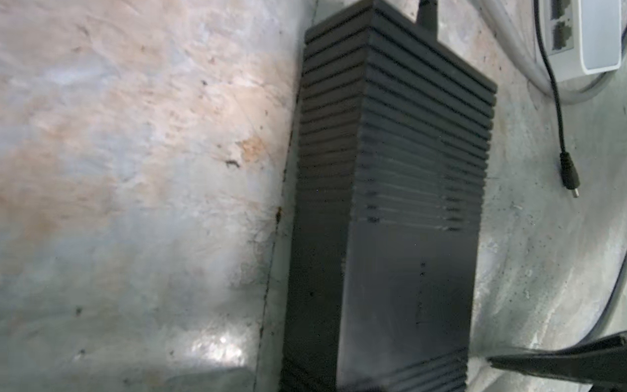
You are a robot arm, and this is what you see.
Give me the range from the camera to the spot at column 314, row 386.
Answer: 8 cm
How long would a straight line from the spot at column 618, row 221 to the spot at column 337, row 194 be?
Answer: 34 cm
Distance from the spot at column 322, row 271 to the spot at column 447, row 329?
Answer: 5 cm
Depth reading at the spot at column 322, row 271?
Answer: 9 cm
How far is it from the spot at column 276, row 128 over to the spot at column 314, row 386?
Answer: 7 cm
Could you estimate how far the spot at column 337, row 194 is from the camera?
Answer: 9 cm
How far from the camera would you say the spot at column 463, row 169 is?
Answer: 11 cm
